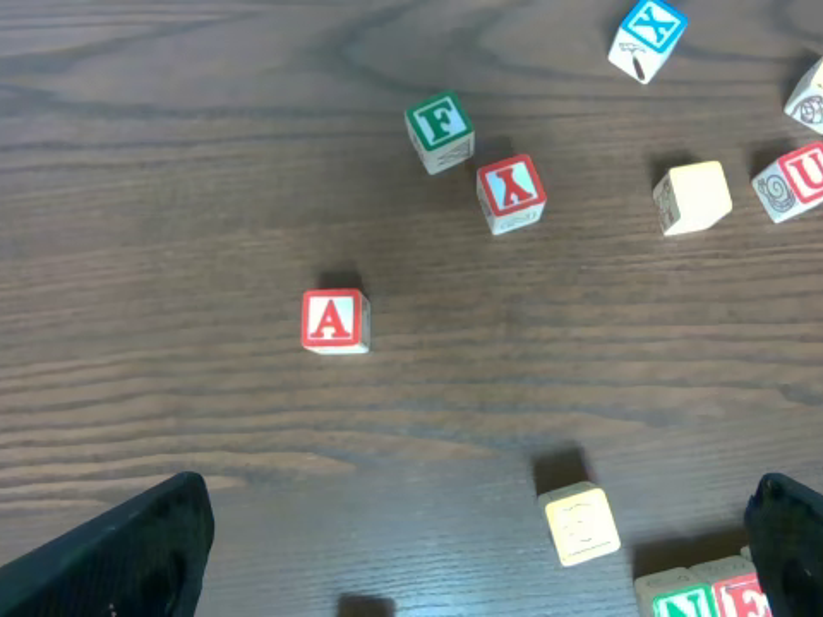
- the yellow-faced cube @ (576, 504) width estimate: 30 millimetres
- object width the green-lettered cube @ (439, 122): 34 millimetres
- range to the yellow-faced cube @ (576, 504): 272 millimetres
